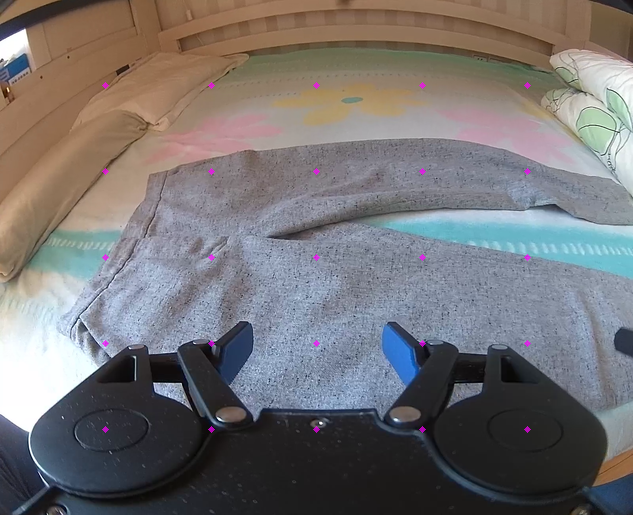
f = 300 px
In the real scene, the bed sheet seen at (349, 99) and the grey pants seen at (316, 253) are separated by 0.487 meters, point to point.
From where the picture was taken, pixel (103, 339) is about 0.220 meters away.
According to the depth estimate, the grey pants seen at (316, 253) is 0.288 meters from the camera.
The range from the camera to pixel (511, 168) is 0.356 meters.
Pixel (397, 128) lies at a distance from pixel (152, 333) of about 0.488 meters.
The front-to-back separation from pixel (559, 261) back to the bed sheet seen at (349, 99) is 0.358 meters.
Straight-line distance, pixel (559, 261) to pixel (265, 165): 0.408 meters.
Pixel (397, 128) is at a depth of 0.482 meters.
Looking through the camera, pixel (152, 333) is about 0.236 meters away.
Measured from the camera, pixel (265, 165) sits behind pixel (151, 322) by 0.173 meters.
